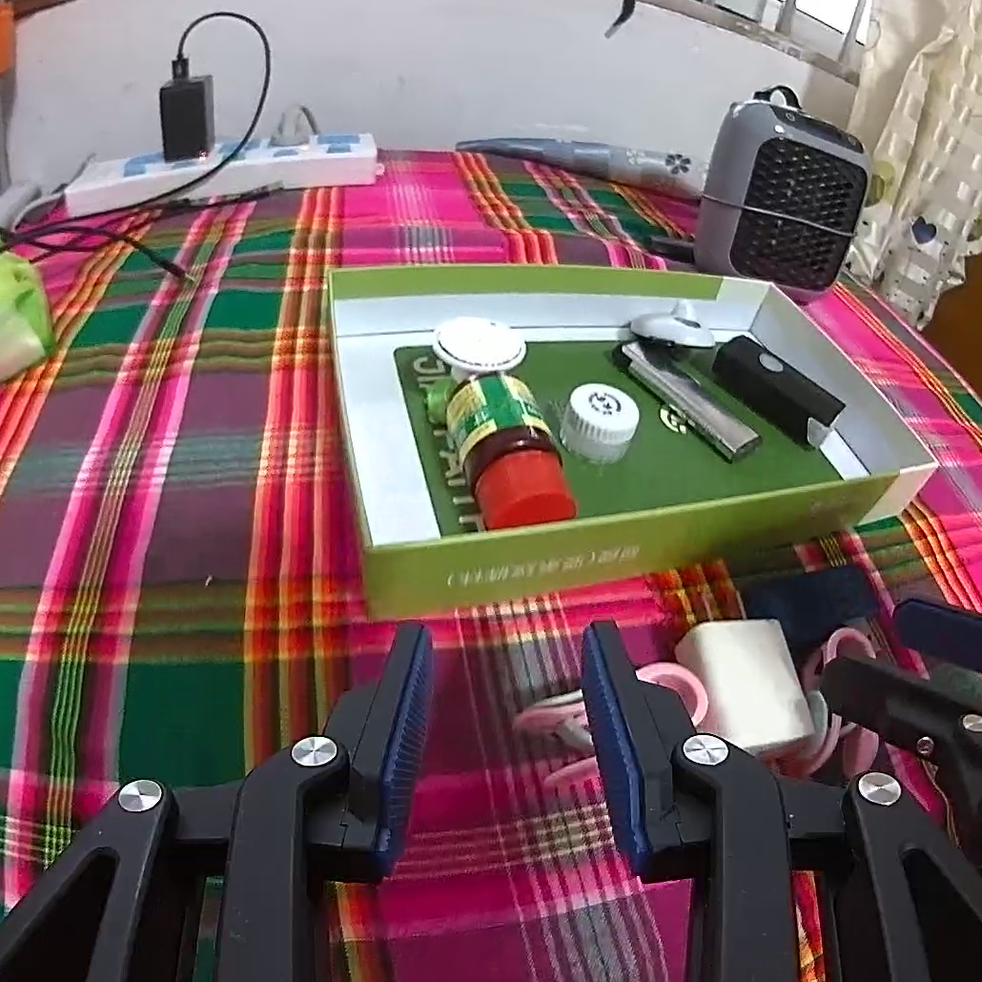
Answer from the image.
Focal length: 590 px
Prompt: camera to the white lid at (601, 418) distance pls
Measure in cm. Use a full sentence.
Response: Measured from the camera, the white lid at (601, 418) is 20.9cm away.

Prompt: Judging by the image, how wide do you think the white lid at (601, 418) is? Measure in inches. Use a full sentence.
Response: The width across the white lid at (601, 418) works out to 1.0in.

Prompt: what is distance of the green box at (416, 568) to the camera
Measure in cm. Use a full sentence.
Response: Looking through the camera, the green box at (416, 568) is about 14.6cm away.

